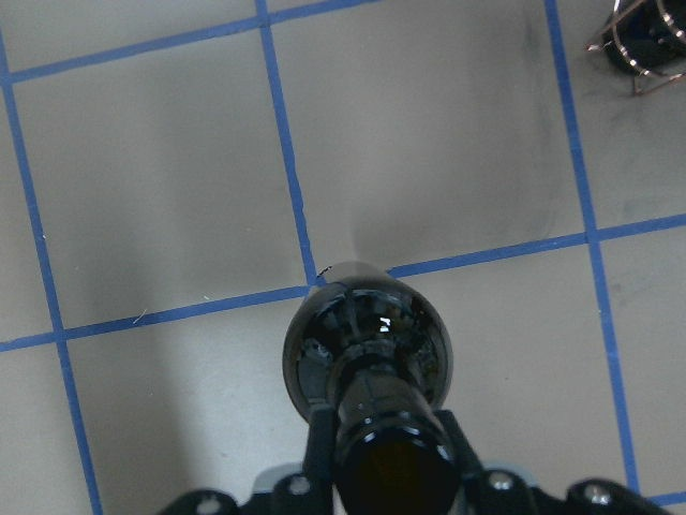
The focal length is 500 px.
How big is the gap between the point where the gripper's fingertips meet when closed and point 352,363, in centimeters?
2.9

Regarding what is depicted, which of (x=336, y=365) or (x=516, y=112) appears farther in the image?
(x=516, y=112)

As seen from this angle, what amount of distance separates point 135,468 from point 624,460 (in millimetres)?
440

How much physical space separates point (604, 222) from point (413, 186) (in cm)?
16.5

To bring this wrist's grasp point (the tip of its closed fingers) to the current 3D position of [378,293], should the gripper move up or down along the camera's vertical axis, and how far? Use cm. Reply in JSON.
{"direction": "up", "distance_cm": 4.3}

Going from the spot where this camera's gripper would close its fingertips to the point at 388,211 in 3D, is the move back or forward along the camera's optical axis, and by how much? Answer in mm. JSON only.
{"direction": "forward", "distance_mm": 273}

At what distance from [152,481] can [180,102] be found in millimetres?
347

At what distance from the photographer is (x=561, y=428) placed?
433 millimetres

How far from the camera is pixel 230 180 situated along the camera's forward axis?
1.441ft

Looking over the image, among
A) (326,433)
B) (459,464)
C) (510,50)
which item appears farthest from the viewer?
(510,50)

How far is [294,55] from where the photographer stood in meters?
0.431

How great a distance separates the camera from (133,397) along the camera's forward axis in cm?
45.5

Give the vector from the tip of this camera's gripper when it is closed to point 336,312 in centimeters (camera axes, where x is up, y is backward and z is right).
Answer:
(3.6, -4.8, -1.6)

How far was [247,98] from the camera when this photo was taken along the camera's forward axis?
43.5 cm

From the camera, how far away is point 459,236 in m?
0.430

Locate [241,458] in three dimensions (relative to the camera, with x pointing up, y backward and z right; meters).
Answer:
(-0.186, -0.451, -0.098)

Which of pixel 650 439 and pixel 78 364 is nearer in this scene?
pixel 650 439

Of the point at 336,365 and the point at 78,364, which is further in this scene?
the point at 78,364

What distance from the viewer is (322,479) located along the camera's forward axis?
114 mm

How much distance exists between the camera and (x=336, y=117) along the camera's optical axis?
43.1cm

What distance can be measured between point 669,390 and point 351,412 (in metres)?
0.407

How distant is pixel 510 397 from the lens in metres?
0.434

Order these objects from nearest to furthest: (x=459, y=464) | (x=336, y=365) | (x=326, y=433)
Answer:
1. (x=459, y=464)
2. (x=326, y=433)
3. (x=336, y=365)

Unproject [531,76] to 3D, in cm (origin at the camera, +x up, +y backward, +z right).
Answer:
(15.0, -41.9, 15.4)

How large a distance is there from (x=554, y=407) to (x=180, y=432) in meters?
0.336

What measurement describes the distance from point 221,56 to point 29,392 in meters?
0.357

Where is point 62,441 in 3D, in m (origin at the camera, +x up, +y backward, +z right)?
(-0.175, -0.461, -0.268)
